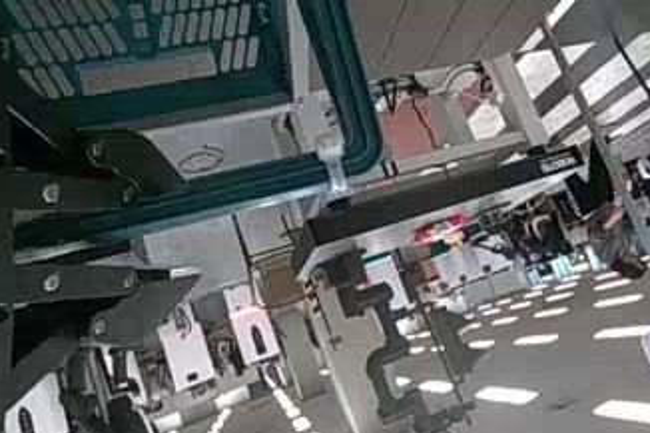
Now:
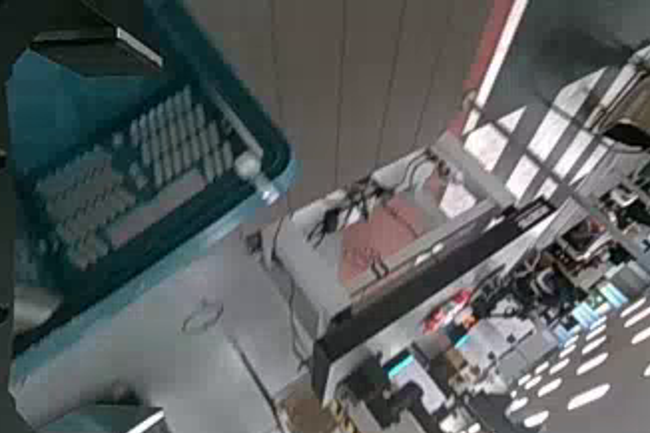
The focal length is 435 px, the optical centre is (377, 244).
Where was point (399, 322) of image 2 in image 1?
[392, 227]
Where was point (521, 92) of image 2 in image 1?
[596, 25]
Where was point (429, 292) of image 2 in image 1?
[430, 207]
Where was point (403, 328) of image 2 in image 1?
[394, 233]
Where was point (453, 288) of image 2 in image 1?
[454, 210]
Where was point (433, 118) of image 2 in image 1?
[506, 31]
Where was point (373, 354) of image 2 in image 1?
[358, 248]
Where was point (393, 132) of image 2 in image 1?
[459, 33]
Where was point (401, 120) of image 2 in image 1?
[472, 22]
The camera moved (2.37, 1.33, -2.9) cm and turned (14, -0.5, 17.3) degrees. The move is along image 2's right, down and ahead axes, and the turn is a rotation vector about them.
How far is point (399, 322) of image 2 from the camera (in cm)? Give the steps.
Same point in image 1: (392, 227)
Lens distortion: small
With the camera's turn undone = (392, 227) rotated by (-14, 0.5, -17.3) degrees = (406, 329)
Shift in x = 406 − 399 = 7 px, too small to triangulate
Estimated depth ≈ 154.8 cm
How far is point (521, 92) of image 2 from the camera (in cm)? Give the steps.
Same point in image 1: (596, 25)
Lens distortion: small
With the camera's turn undone = (596, 25) rotated by (-14, 0.5, -17.3) degrees = (526, 95)
Shift in x = 526 − 521 = 5 px, too small to triangulate
Estimated depth ≈ 288.2 cm
